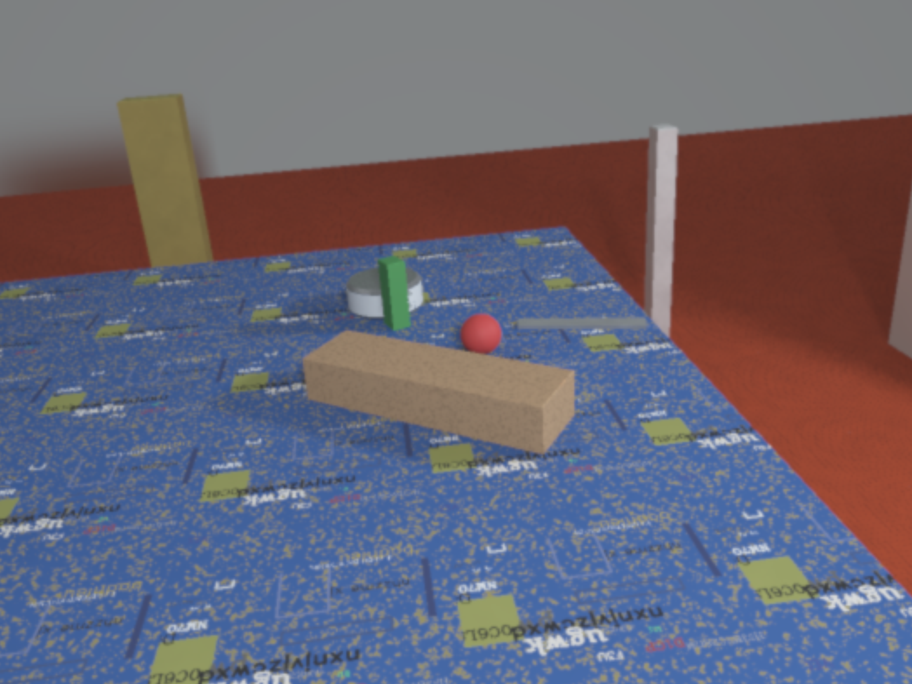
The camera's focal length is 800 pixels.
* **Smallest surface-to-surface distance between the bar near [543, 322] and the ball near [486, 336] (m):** 0.047
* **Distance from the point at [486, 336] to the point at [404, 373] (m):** 0.124
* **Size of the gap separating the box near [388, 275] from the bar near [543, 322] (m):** 0.114
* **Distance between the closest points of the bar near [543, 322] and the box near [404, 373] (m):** 0.143
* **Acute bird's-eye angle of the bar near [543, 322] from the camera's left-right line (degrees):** 7
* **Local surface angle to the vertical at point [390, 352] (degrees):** 90
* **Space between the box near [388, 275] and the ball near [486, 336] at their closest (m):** 0.085
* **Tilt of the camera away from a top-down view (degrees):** 66
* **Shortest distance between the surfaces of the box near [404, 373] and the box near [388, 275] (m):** 0.092
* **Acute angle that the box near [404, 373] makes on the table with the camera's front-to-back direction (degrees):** 60
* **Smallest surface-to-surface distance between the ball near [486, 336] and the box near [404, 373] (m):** 0.059
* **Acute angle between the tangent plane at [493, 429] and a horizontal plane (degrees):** 90
